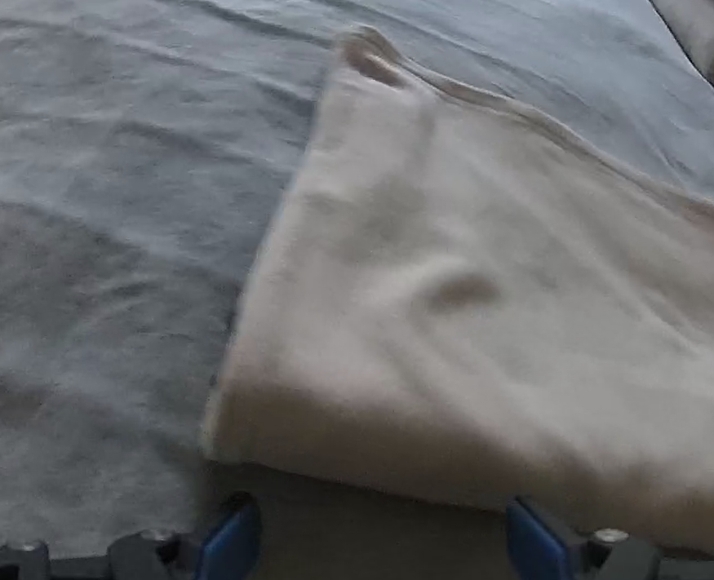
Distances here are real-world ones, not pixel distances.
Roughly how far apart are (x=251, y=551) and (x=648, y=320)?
200 millimetres

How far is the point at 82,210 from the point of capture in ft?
0.621

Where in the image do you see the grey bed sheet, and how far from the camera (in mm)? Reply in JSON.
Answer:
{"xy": [22, 59], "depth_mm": 227}

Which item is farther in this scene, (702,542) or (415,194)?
(415,194)

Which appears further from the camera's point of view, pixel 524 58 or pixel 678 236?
pixel 524 58

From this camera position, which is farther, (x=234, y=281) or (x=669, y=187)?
(x=669, y=187)

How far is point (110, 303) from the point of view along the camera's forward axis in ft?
0.568

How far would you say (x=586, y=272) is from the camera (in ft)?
0.814

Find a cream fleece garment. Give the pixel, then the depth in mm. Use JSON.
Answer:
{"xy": [471, 295], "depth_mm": 205}

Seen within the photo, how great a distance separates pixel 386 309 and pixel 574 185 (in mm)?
158

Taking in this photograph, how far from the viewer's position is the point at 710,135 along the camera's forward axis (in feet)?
1.487

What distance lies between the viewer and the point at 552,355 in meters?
0.204

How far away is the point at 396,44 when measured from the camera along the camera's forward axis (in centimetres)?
33.4

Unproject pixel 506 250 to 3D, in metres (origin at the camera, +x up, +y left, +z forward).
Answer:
(0.016, -0.058, 0.234)

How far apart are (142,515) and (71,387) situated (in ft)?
0.135

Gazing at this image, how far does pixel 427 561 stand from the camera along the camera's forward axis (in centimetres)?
15.7

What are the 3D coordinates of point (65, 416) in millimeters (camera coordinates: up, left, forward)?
(-32, 78, 147)

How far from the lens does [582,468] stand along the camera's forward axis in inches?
6.28

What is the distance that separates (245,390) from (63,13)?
232mm
